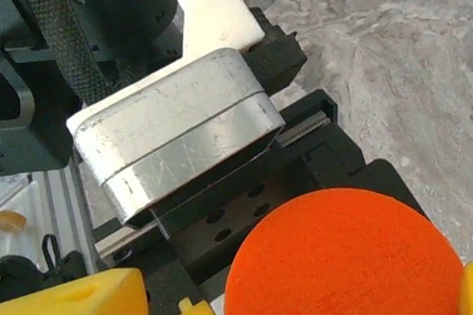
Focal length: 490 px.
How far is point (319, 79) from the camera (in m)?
0.628
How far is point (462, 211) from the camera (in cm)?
45.6
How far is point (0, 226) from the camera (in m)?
0.694
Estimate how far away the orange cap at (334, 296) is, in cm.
9.5
